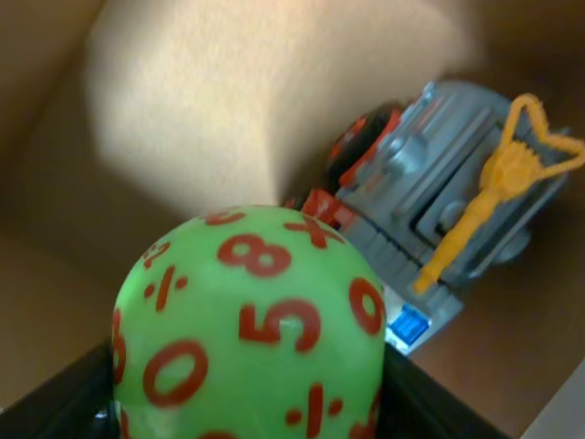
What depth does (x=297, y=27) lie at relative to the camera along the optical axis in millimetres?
174

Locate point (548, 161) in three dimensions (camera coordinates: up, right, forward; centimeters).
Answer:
(1.5, 6.8, 11.9)

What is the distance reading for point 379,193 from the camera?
0.127 meters

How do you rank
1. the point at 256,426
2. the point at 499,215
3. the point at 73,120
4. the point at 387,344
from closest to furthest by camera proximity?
the point at 256,426, the point at 387,344, the point at 499,215, the point at 73,120

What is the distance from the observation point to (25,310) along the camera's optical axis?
134 millimetres

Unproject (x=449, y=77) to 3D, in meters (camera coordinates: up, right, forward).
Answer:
(0.059, 0.065, 0.182)

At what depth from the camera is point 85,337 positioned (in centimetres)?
14.2

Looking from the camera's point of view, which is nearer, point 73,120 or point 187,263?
point 187,263

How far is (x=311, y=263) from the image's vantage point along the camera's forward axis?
0.250ft

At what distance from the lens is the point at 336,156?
0.537 ft

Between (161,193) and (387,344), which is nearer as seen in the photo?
(387,344)

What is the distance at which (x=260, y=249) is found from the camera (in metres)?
0.075

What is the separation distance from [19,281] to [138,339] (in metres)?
0.107

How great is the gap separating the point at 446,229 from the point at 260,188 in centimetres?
8.5

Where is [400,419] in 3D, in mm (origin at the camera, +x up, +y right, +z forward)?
(-38, 20, 82)

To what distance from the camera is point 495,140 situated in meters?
0.120

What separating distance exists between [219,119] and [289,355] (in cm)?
12.9

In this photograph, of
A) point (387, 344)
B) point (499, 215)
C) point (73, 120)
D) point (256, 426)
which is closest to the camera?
point (256, 426)

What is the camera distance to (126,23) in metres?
0.166

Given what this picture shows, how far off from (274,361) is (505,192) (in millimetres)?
78

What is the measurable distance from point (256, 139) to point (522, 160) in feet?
0.330

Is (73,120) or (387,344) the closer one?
(387,344)
